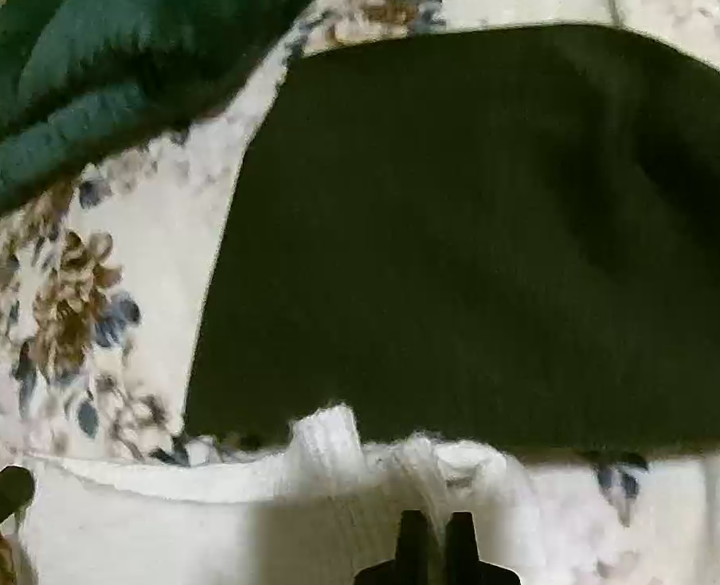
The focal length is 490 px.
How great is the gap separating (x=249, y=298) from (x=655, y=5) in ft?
1.30

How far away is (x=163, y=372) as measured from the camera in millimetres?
358

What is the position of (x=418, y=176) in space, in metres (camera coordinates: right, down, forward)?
(0.031, -0.066, 0.269)

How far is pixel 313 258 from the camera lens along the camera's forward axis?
0.896 ft

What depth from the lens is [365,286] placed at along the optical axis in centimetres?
25.0

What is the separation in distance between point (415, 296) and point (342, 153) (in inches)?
4.62

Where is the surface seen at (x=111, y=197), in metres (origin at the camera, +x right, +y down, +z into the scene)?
(-0.305, -0.129, 0.546)

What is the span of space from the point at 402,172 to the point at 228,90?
13.98 inches

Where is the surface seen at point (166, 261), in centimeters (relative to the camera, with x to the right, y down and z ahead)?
(-17.6, -3.5, 42.6)

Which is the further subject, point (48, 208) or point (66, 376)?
point (48, 208)

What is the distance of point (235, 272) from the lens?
0.971 ft

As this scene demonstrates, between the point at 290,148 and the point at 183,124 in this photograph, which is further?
the point at 183,124

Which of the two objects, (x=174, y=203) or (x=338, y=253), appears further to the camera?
(x=174, y=203)

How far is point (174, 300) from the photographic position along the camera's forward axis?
39.5cm

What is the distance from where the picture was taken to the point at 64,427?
0.39 metres

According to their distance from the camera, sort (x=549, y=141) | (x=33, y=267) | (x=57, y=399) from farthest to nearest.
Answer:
(x=33, y=267) > (x=57, y=399) > (x=549, y=141)

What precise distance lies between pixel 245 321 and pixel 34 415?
1.104ft

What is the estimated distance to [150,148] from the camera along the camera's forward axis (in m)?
0.56

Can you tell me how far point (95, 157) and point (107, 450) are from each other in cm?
45.3

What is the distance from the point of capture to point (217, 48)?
1.636ft

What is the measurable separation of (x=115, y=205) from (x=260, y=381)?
1.308 feet

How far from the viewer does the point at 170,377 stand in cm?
35.2

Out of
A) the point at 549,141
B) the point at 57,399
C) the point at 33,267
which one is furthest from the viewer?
the point at 33,267
